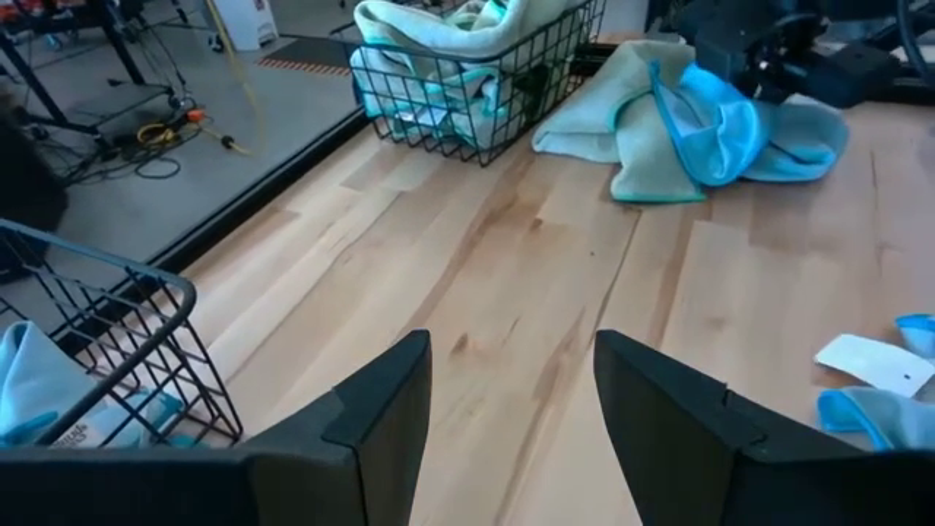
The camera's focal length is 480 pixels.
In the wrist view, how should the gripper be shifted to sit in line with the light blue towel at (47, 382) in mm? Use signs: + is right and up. (-261, -103)
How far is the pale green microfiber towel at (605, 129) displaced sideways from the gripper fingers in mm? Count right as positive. 118
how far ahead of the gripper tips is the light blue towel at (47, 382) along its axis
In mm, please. 140
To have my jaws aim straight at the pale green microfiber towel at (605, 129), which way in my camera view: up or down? up
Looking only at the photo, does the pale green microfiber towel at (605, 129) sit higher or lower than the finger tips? higher
